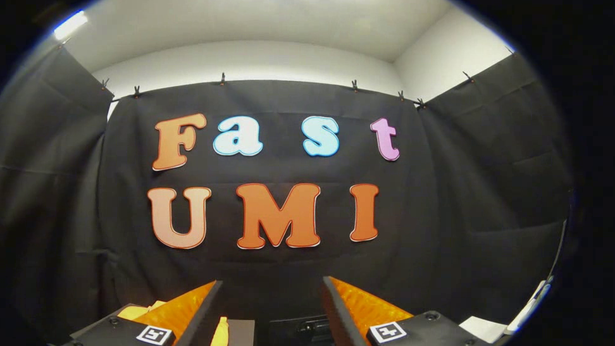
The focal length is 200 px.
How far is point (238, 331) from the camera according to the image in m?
0.338

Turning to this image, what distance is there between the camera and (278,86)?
1.123 metres

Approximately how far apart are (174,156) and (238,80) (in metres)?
0.657

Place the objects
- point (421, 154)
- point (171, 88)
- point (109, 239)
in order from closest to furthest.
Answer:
point (109, 239)
point (171, 88)
point (421, 154)

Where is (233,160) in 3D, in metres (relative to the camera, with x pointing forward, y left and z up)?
(0.905, 0.339, 0.073)

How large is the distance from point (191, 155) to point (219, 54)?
4.787 ft

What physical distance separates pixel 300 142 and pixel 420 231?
0.929 meters

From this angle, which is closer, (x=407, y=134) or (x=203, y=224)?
(x=203, y=224)

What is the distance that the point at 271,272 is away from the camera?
0.808 meters

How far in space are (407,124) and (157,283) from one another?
1892 mm

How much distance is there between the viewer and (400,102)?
1384 mm

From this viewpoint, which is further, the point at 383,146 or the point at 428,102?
the point at 428,102

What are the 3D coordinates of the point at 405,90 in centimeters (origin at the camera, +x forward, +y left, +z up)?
(207.4, -122.9, 118.0)

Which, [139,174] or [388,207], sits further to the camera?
[388,207]

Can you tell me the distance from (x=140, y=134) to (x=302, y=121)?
0.890m

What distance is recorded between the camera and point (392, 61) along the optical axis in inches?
86.13

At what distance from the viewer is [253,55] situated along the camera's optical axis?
1.619 meters

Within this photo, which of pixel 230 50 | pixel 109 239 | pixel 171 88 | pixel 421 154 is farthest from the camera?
pixel 230 50

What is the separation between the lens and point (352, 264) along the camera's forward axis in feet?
3.002

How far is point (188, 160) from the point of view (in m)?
0.844

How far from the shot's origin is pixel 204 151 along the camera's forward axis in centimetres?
88.0

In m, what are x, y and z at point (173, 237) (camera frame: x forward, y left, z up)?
(0.726, 0.598, -0.323)

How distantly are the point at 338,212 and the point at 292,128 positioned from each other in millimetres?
533
